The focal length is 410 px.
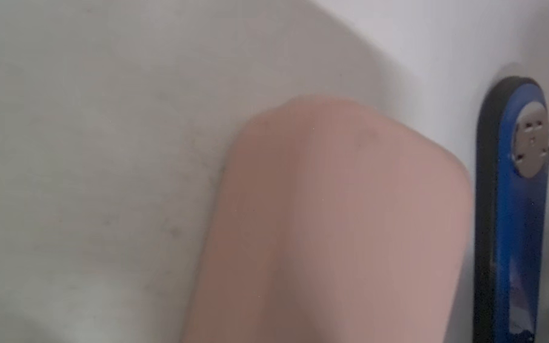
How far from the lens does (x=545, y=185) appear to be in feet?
0.596

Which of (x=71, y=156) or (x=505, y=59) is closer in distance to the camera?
(x=71, y=156)

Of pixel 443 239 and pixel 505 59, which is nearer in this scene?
pixel 443 239

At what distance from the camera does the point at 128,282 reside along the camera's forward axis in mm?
94

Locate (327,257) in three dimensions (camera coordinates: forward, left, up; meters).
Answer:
(0.090, -0.011, -0.018)

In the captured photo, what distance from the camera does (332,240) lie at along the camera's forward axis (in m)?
0.090

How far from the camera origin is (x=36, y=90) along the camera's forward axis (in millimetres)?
81

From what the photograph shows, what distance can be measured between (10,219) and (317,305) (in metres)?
0.067

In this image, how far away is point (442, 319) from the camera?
114 mm

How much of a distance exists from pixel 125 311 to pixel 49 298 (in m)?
0.018

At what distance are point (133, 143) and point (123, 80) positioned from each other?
13mm

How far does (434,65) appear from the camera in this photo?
6.09 inches

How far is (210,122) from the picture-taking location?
10.4 cm

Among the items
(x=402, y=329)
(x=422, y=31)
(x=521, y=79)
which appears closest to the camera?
(x=402, y=329)

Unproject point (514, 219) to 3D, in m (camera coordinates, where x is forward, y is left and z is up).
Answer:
(0.178, -0.098, -0.019)

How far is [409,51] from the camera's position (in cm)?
14.6

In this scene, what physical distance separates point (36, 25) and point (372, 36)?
0.097 m
